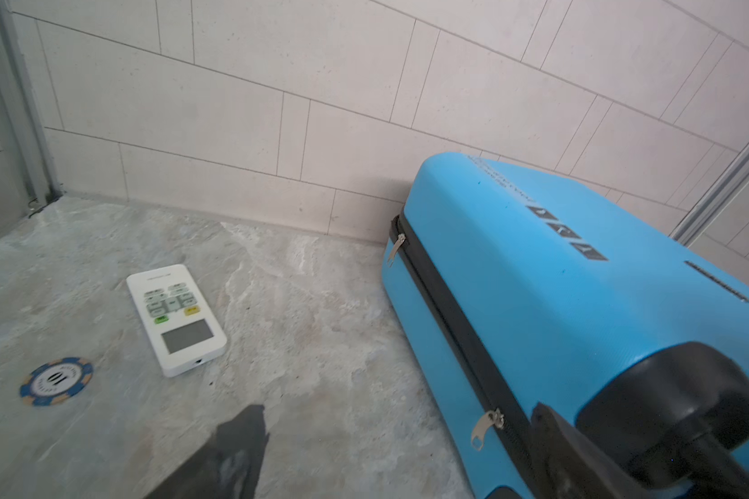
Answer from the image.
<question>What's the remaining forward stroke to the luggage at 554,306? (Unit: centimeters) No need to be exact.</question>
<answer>About 11 cm.</answer>
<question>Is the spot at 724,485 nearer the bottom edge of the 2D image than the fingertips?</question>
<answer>Yes.</answer>
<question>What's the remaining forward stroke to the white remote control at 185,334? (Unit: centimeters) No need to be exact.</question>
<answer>About 17 cm.</answer>
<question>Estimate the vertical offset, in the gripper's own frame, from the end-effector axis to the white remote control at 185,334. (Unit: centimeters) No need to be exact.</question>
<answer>It's 12 cm down in the gripper's frame.</answer>
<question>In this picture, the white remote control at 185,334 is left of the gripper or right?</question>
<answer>Left, judging by the image.</answer>
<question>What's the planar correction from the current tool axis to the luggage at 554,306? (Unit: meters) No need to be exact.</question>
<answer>It's 0.11 m right and 0.04 m down in the gripper's frame.</answer>
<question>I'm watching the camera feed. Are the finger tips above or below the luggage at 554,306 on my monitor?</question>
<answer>The finger tips appear below the luggage at 554,306 in the photo.</answer>
